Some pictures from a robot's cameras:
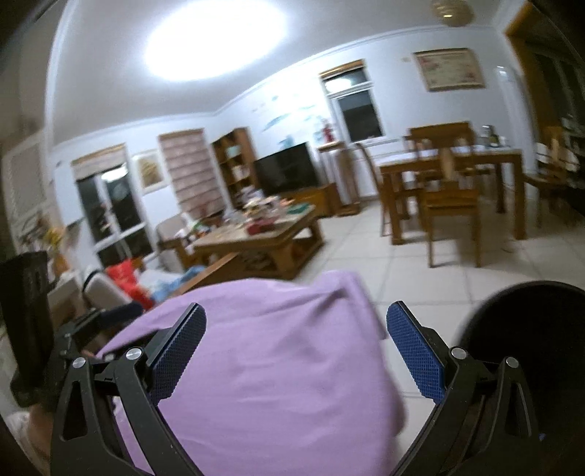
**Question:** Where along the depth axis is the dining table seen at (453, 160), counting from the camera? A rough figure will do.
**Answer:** 1.1 m

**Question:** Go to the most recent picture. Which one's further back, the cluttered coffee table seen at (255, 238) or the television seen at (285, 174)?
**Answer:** the television

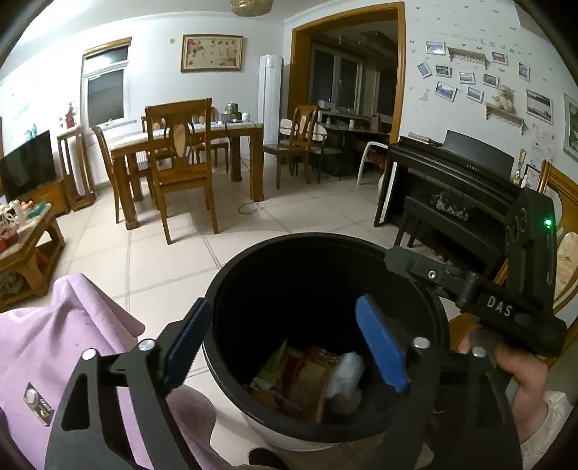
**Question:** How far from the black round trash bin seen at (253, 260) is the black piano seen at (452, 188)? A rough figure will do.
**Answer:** 1.5 m

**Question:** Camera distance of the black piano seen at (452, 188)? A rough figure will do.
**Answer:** 1.1 m

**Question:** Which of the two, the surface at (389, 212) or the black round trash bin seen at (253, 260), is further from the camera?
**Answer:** the surface at (389, 212)

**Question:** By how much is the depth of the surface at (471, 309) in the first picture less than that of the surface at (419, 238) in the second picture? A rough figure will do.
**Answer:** 0.7 m

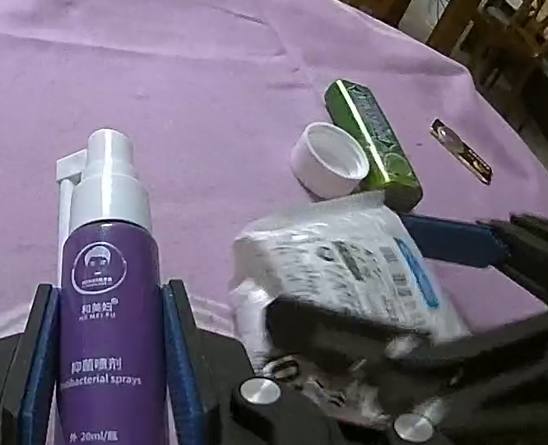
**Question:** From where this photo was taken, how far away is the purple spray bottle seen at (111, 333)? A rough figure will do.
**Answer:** 0.1 m

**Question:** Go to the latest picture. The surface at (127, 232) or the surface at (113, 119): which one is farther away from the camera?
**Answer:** the surface at (113, 119)

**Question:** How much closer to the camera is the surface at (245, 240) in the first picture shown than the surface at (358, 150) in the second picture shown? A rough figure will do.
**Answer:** 1.0 m

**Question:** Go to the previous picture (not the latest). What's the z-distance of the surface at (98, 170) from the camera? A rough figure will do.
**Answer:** 2.3 m

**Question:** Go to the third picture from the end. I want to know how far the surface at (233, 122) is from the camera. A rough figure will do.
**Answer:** 4.2 m

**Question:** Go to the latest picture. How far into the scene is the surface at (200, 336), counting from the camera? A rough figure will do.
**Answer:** 0.1 m

